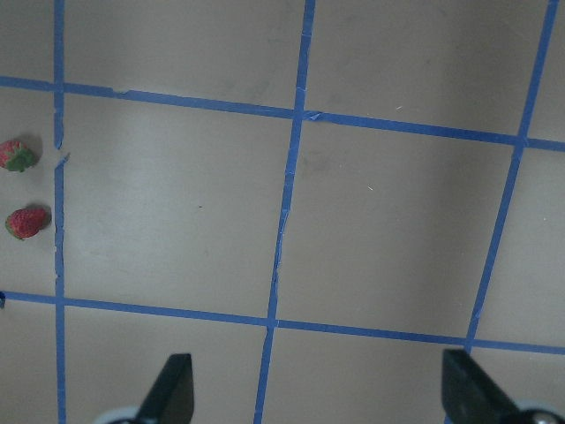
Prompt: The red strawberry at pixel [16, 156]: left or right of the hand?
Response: left

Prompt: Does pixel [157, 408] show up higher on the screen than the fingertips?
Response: no

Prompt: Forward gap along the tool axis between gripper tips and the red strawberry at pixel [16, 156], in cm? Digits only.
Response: 25

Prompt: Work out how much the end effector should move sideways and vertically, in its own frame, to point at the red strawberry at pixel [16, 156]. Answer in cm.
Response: left 28; up 9

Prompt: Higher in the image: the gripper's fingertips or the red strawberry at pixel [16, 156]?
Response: the red strawberry at pixel [16, 156]

